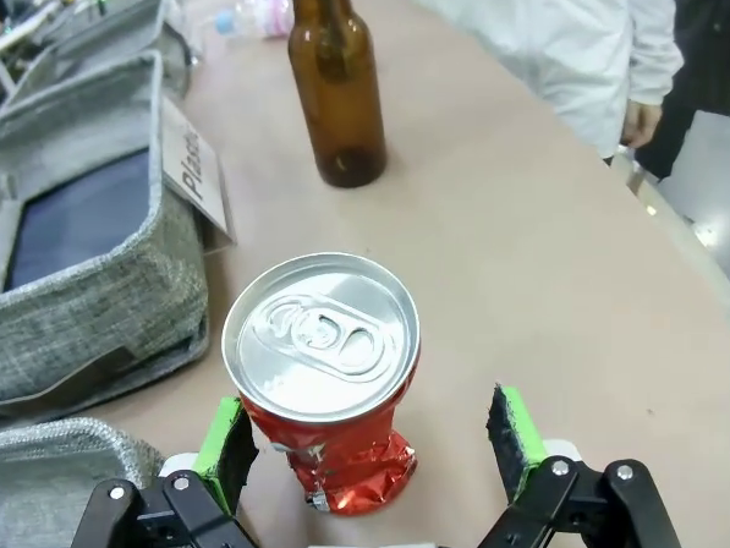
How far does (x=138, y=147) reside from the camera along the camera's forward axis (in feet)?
1.238

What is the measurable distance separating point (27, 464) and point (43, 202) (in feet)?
1.008

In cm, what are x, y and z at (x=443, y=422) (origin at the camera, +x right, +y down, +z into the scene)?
(4.0, 7.5, 21.4)

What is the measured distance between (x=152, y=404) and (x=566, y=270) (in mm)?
266

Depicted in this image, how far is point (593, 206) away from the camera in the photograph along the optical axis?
0.288m

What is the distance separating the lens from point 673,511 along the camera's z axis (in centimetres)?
16.4

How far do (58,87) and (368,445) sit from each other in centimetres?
42.1

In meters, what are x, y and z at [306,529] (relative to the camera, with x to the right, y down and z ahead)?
(-0.028, 0.123, 0.189)

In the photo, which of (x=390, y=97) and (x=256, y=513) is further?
(x=390, y=97)

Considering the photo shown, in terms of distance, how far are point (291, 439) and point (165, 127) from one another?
0.248 meters

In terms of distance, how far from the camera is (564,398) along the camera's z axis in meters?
0.212

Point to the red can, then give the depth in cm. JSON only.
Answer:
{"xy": [329, 378], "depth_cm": 10.7}

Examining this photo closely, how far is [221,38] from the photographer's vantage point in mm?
548

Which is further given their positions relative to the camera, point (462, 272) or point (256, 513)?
point (462, 272)

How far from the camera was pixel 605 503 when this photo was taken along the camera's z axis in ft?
0.272

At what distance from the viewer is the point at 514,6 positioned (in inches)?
20.82

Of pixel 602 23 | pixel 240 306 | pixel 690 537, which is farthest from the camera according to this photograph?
pixel 602 23

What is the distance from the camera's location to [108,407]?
0.236m
